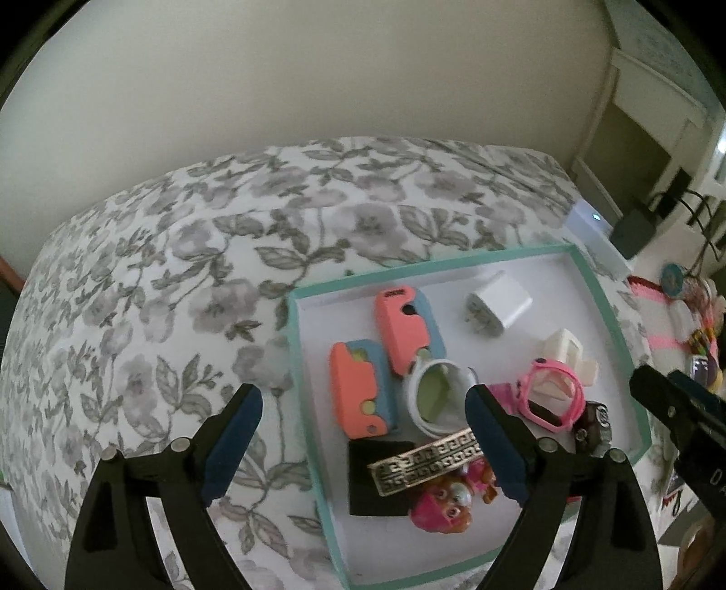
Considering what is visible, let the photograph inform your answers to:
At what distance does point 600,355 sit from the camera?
200mm

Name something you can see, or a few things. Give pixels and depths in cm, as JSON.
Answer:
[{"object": "white wristband", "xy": [436, 400], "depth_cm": 18.6}, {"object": "gold patterned bar", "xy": [427, 463], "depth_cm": 13.5}, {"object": "floral cloth", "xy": [182, 272], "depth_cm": 26.4}]

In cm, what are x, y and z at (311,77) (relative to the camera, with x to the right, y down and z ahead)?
(-7.6, -35.2, 30.5)

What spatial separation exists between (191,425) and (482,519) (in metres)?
0.245

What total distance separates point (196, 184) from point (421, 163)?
335 millimetres

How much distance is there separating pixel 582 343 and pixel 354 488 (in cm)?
24.0

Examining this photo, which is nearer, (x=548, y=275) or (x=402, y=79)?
(x=548, y=275)

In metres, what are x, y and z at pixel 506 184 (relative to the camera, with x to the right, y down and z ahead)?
(0.195, -0.172, 0.312)

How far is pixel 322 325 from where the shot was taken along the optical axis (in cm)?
22.7

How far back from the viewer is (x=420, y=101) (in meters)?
0.343

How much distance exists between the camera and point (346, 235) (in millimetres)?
272

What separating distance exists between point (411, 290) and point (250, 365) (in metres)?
0.145

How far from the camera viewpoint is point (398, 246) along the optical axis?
265mm

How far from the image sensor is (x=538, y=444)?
67 millimetres

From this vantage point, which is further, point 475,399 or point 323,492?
point 323,492

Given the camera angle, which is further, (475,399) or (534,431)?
(534,431)

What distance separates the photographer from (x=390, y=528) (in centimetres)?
15.3

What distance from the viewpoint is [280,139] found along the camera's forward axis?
1.278 feet
